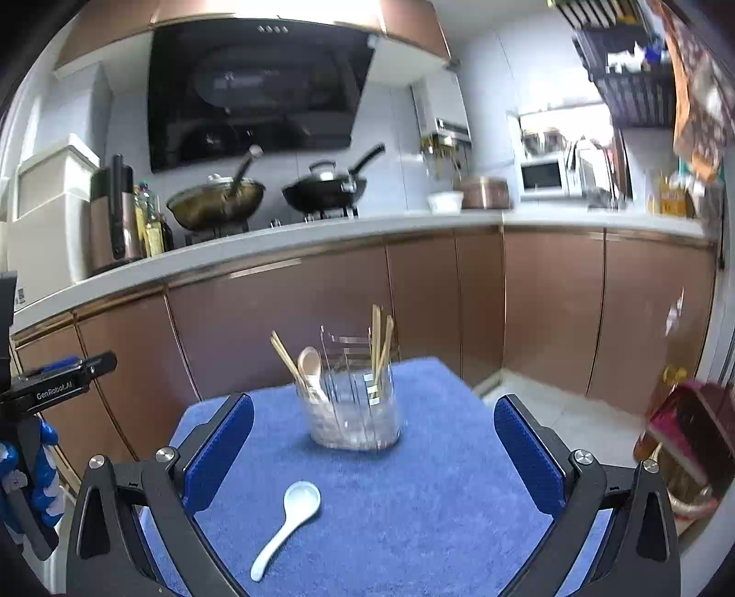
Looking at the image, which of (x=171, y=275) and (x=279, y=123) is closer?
(x=171, y=275)

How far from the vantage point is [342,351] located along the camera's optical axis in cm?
74.9

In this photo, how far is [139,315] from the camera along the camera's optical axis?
451 millimetres

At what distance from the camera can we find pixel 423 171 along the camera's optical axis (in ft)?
4.910

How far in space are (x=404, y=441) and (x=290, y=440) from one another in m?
0.190

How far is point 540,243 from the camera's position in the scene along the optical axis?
931mm

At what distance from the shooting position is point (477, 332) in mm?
1078

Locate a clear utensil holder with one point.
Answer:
[353,413]

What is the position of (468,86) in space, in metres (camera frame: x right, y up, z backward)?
(0.643, 1.551, -1.394)

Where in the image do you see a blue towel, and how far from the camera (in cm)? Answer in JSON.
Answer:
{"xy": [414, 505], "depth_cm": 28.4}

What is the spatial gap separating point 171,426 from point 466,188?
1.659 m

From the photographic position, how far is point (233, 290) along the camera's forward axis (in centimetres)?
56.8

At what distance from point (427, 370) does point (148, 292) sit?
0.640m

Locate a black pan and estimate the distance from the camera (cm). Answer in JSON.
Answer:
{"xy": [324, 191], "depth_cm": 87.7}

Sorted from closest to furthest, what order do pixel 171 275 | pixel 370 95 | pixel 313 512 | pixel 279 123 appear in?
pixel 313 512 → pixel 171 275 → pixel 279 123 → pixel 370 95

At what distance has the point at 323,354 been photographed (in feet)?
2.365

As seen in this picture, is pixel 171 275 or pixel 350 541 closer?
pixel 350 541

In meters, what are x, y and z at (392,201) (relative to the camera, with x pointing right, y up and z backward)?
(0.099, 0.591, -1.422)

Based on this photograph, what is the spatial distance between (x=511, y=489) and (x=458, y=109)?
188.4cm

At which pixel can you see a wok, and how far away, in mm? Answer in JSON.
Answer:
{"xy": [216, 205], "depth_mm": 673}

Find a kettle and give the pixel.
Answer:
(113, 216)

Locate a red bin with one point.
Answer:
(685, 427)

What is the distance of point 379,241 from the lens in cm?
75.1
